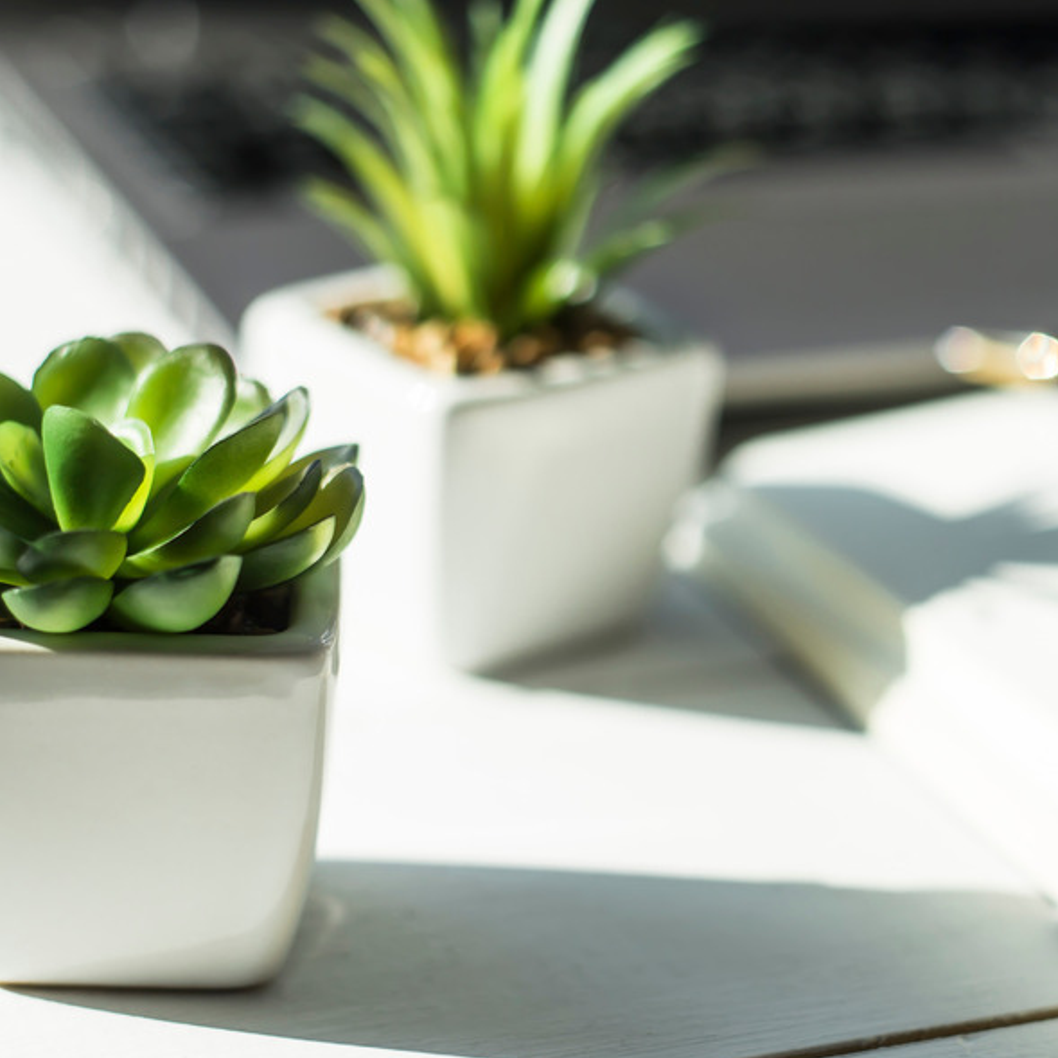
How wide does the white square pot located at (493, 476) measure in centimetres?
=> 5.2
How far from the camera would you say the succulent leaf rosette located at (97, 487) is in centimetres?
=> 35.5
